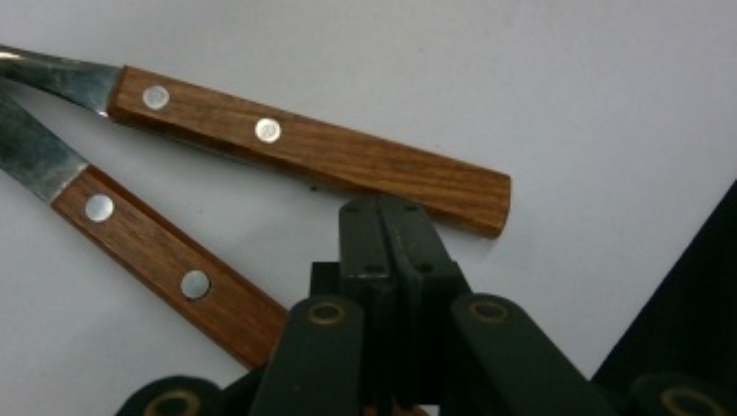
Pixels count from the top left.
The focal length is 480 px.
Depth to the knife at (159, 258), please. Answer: 10.2 centimeters
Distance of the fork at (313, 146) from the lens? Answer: 11.3 centimeters
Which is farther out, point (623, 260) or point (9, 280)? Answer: Point (623, 260)
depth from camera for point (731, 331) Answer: 13.3 centimeters
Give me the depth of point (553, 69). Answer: 14.1 centimeters
